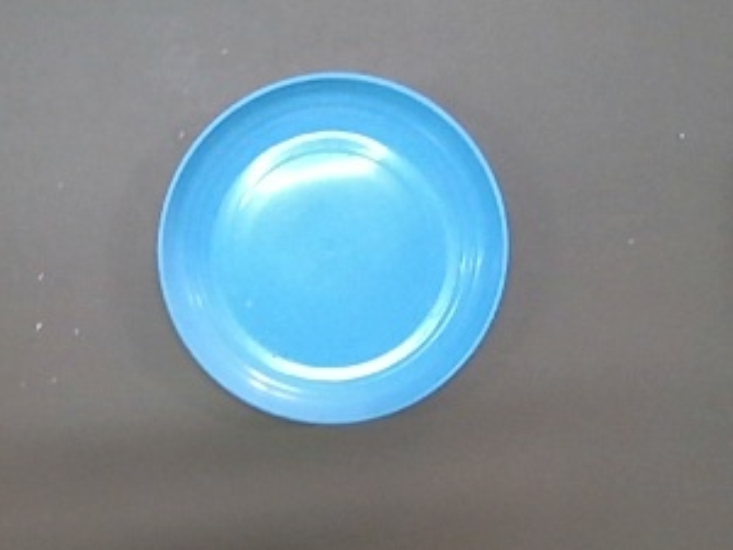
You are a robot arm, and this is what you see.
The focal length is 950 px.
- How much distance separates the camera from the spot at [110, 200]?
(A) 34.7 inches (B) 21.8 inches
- B
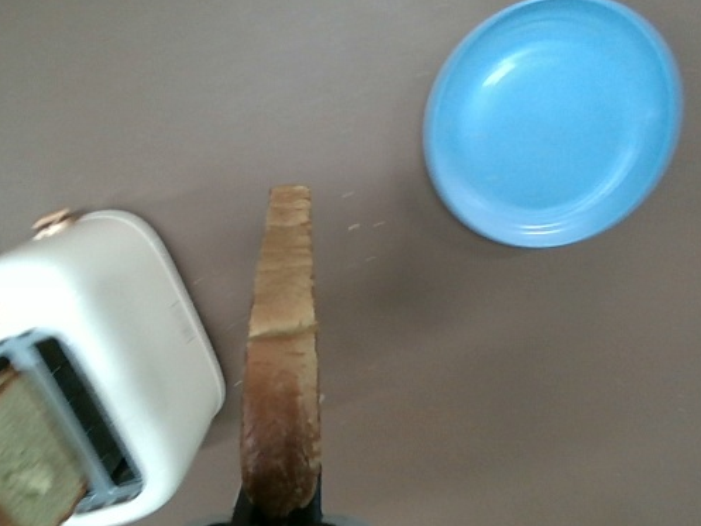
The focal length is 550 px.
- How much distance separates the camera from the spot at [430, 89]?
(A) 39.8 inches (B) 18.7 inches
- B
